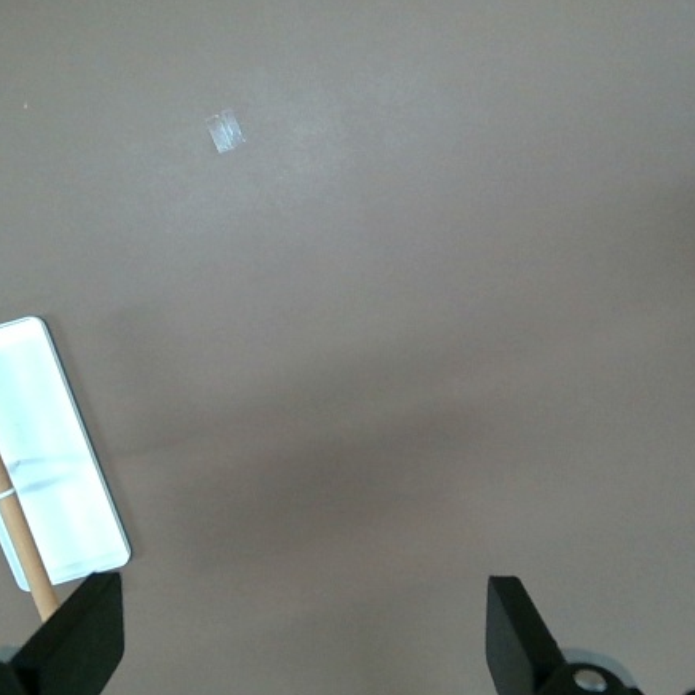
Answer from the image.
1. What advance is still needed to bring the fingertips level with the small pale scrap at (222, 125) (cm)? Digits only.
36.0
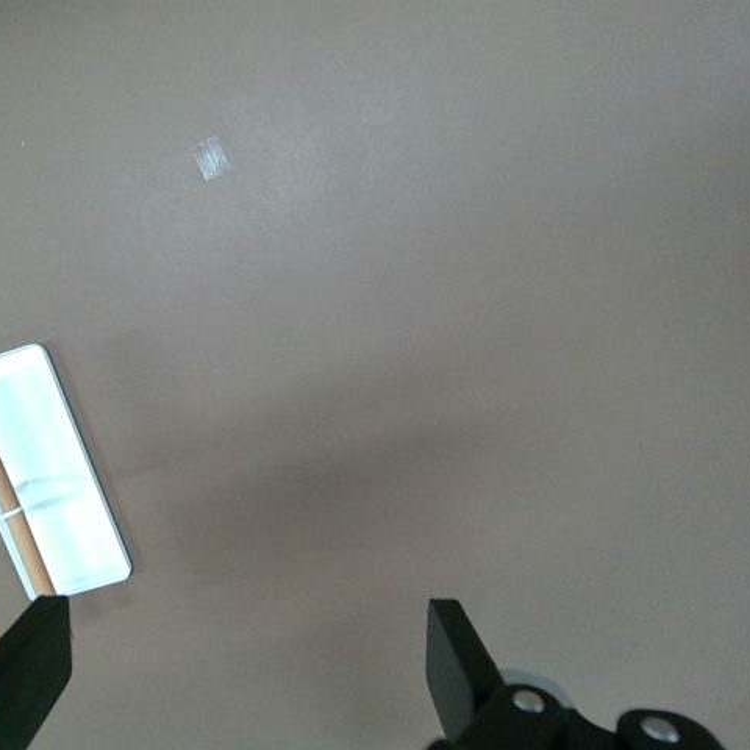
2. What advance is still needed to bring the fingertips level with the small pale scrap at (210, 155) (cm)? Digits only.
36.3
